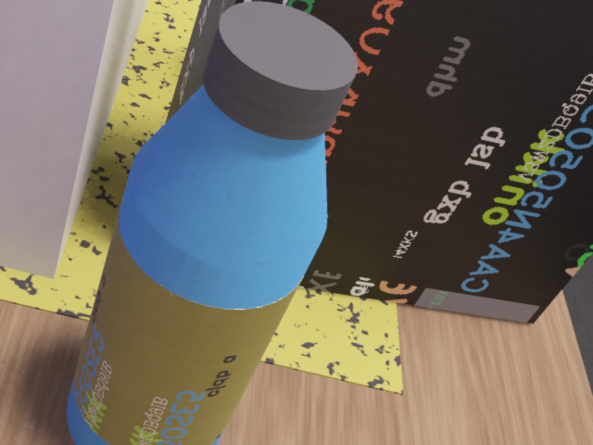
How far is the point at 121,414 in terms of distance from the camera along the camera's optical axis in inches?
8.93

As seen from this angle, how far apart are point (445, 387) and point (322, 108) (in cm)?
17.5

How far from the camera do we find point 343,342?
1.026ft

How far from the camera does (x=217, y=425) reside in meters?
0.238

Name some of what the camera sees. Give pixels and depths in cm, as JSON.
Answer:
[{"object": "bottle", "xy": [213, 235], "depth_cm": 18.1}]

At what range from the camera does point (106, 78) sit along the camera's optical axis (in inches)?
10.64

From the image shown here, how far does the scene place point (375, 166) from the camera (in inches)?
11.13

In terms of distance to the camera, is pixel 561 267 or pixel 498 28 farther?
pixel 561 267

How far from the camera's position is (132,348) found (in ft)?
0.687

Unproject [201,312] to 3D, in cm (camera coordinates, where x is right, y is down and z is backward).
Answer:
(-2.2, 2.1, -19.5)

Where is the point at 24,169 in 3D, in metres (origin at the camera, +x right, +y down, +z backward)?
(-0.082, -0.016, -0.256)

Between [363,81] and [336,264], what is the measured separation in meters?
0.083

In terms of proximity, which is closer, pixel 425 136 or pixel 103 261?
pixel 425 136

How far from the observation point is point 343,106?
263mm

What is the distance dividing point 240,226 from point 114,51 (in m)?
0.119

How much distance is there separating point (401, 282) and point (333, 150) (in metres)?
0.075

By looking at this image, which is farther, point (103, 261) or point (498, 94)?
point (103, 261)

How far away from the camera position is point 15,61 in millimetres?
230
